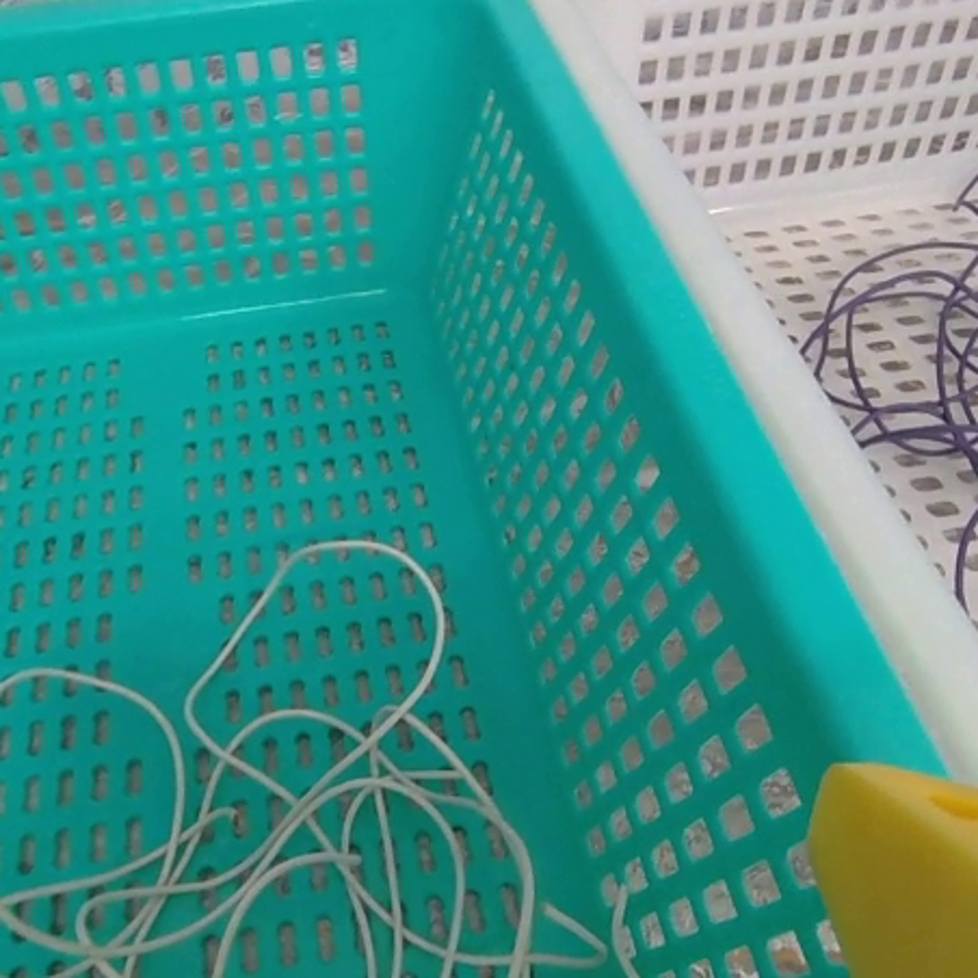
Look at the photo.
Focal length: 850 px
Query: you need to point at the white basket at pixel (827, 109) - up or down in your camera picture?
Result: up
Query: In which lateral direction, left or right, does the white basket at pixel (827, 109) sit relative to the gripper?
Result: right
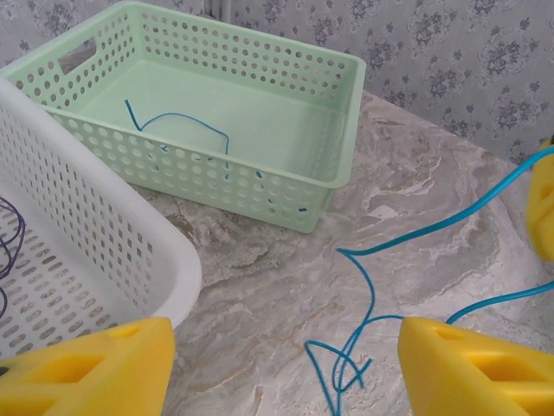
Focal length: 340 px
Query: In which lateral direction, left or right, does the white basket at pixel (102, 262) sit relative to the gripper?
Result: left
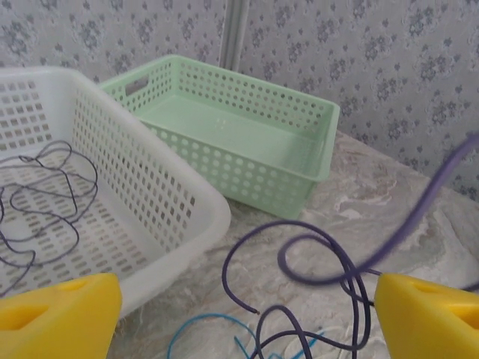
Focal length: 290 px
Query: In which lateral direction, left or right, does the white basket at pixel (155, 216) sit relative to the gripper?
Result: left
